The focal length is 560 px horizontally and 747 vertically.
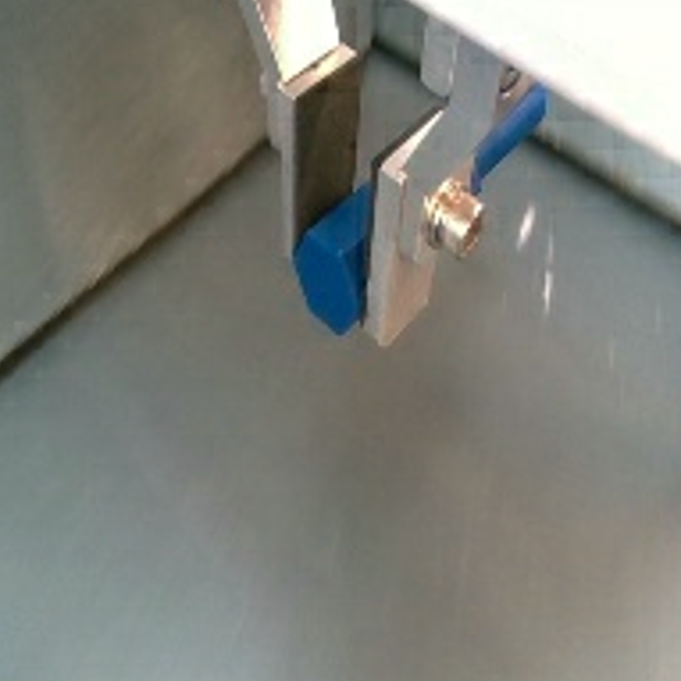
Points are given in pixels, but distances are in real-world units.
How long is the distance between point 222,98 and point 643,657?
0.23m

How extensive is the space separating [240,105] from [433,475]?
0.526 ft

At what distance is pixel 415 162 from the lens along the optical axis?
11.6 cm

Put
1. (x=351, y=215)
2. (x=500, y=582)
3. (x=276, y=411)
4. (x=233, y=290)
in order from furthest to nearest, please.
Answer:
(x=233, y=290) > (x=276, y=411) > (x=500, y=582) > (x=351, y=215)

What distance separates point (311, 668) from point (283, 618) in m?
0.01

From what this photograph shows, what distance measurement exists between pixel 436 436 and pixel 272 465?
2.32 inches

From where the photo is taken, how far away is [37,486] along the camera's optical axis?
189mm

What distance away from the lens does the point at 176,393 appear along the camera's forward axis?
8.22 inches

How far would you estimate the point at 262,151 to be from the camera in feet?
0.92

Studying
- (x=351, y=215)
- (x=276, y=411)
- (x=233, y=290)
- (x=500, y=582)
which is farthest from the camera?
(x=233, y=290)

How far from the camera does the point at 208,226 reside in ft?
0.83

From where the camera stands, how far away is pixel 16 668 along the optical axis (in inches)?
6.27

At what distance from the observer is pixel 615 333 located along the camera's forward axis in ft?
0.74

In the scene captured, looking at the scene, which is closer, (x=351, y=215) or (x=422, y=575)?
(x=351, y=215)

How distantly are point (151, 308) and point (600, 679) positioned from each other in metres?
0.19

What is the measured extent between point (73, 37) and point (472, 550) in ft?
0.69

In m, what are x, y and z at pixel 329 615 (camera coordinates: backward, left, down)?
(-0.169, 0.003, 0.064)

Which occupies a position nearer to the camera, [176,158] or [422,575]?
[422,575]

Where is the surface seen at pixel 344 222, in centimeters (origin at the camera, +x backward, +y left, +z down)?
(-15.0, -0.1, -2.3)

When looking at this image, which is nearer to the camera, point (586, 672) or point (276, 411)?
point (586, 672)

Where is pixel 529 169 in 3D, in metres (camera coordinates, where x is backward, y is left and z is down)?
(-0.274, -0.090, -0.061)

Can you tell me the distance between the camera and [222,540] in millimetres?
181

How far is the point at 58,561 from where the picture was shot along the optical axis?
0.577ft
